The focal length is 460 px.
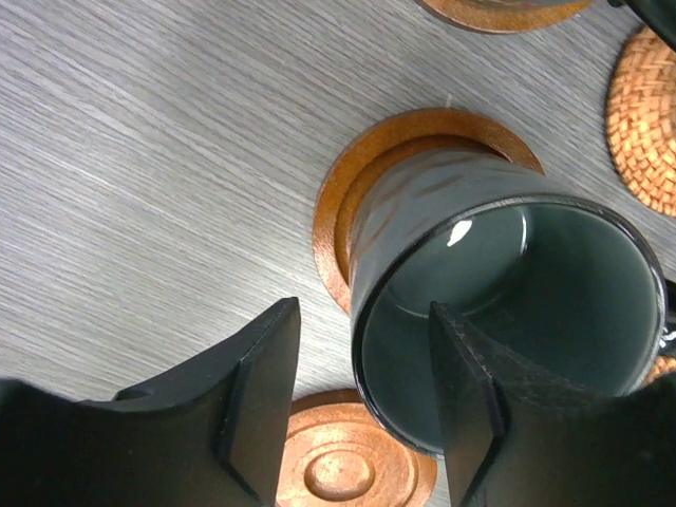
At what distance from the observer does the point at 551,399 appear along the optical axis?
0.214 ft

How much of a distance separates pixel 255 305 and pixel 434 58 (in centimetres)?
13.8

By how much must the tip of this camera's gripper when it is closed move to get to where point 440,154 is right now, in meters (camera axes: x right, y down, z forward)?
(0.031, -0.056, 0.021)

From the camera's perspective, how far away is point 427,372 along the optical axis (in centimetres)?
16.8

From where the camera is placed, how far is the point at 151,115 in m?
0.191

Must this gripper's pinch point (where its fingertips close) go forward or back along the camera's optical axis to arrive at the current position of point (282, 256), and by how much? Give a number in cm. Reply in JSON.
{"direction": "forward", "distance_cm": 6.6}

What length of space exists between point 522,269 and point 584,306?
0.163ft

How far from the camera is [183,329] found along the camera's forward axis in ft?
0.750

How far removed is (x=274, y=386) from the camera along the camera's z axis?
0.111 metres

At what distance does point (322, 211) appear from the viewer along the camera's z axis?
19.7cm

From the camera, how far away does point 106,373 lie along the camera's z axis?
9.35 inches

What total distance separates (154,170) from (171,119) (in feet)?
0.076

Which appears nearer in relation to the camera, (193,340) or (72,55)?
(72,55)

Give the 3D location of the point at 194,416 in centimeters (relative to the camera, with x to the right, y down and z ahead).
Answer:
(-1.9, 2.2, 6.3)

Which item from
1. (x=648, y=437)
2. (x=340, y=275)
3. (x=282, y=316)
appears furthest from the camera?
(x=340, y=275)

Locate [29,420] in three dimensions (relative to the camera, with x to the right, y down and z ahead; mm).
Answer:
(-25, 14, 38)

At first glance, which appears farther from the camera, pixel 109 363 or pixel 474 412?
pixel 109 363

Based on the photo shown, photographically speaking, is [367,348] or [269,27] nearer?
[367,348]

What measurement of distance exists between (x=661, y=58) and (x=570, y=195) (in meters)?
0.126

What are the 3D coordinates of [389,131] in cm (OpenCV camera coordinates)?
(2.1, -5.0, 18.5)

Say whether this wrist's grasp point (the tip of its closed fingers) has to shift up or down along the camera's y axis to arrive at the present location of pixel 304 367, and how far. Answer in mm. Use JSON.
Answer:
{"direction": "down", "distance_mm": 40}

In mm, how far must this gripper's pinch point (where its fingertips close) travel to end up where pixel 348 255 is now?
54

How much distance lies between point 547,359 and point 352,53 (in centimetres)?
14.1

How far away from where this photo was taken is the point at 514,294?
20.0 cm

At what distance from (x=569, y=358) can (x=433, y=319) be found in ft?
0.195

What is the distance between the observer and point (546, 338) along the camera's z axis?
16.8 centimetres

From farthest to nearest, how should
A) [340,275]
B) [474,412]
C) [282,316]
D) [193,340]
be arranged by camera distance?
[193,340], [340,275], [282,316], [474,412]
